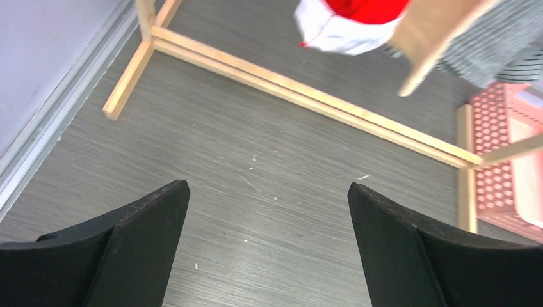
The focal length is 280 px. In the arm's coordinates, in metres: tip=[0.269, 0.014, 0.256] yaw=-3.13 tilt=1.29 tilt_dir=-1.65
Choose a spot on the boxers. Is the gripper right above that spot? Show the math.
Boxers: pixel (506, 48)
Spot straight below the gripper: (214, 238)
Error right in the image ≈ 0.228 m
Error up in the image ≈ 0.150 m
Image right, in the arm's axes = (cos(yaw), sin(yaw)) = (cos(-3.13), sin(-3.13)) = (-1.000, -0.012)
Image up, in the arm's axes = (-sin(yaw), cos(yaw)) = (0.012, -1.000)
Move = error right × image right + error up × image up = 0.228 × (-1.000, -0.012) + 0.150 × (0.012, -1.000) = (-0.226, -0.153) m
New position = tip + move = (0.269, 0.014) + (-0.226, -0.153) = (0.043, -0.139) m
Distance to move = √((-0.226)² + (-0.153)²) = 0.273 m
Lined up (within 0.02 m)? 0.273 ≥ 0.02, so no
